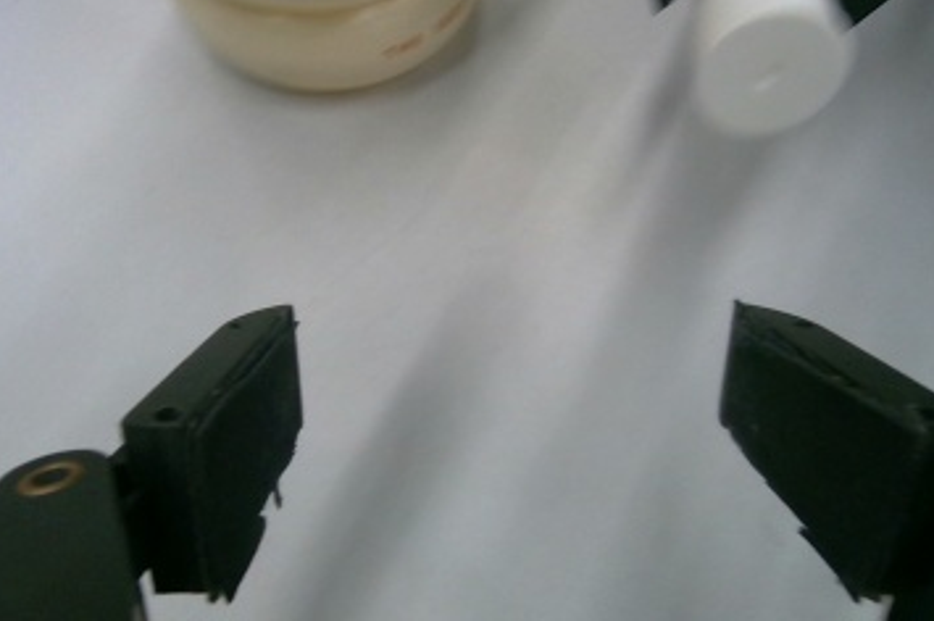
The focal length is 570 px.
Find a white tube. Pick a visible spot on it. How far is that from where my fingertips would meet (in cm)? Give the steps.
Where the fingertips would meet: at (499, 343), depth ≈ 11.4 cm
White tube: at (772, 46), depth ≈ 11.2 cm
Forward = object depth − fingertip depth = 11.2 − 11.4 = -0.2 cm
Right of the fingertips ≈ 5.4 cm
Down from the fingertips ≈ -5.9 cm
Straight-line distance = √(forward² + right² + down²) = √((-0.2)² + 5.4² + (-5.9)²) = 8.0 cm
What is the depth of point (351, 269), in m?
0.172
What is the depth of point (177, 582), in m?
0.068
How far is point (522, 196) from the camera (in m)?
0.181
